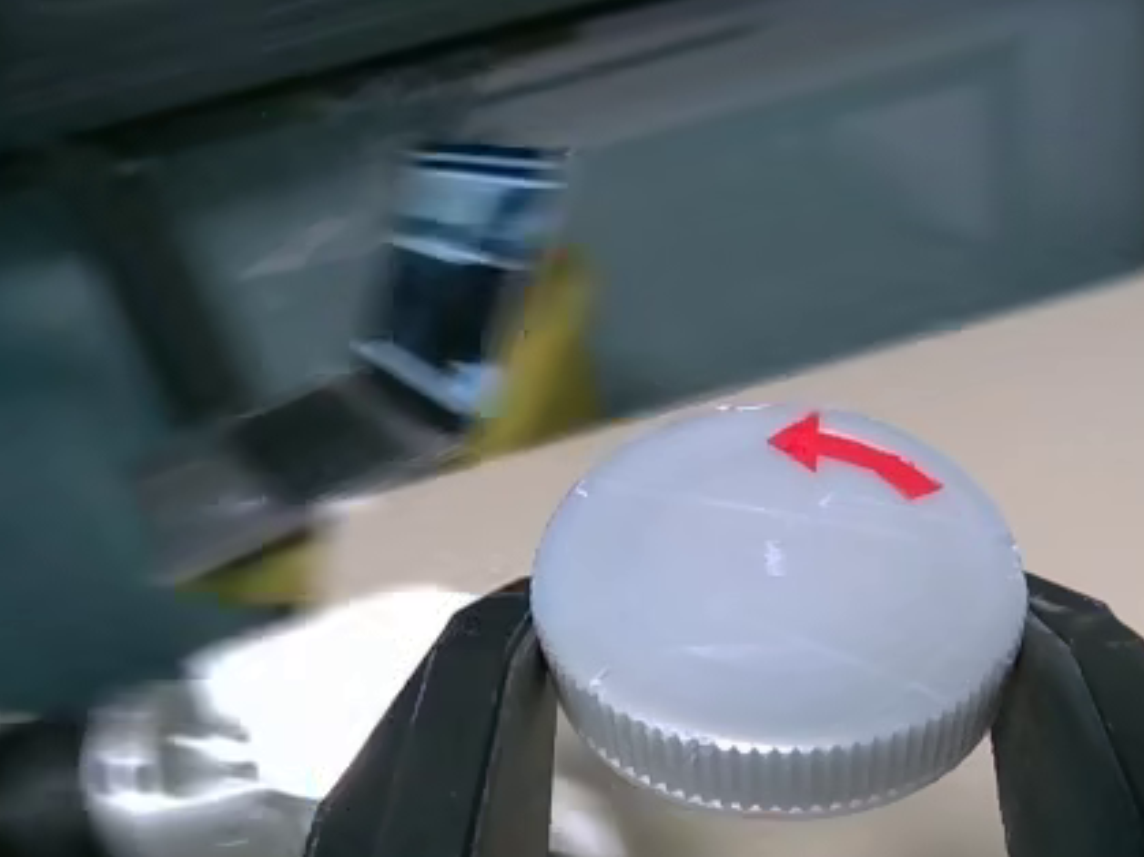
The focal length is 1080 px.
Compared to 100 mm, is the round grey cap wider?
No.

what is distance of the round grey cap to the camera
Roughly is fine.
109 mm.

